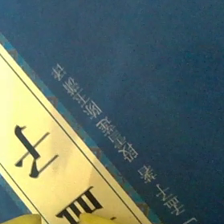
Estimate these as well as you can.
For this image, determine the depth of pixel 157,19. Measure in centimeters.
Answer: Pixel 157,19 sits about 8.8 cm away.
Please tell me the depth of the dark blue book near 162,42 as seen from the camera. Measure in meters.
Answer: I'd say 0.089 m.
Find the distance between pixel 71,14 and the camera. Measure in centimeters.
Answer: It's about 9.5 cm away.
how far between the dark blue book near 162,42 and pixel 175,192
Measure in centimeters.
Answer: 4.2 cm
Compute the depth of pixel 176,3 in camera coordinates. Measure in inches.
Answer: Around 3.4 in.
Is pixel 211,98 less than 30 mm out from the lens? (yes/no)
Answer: no
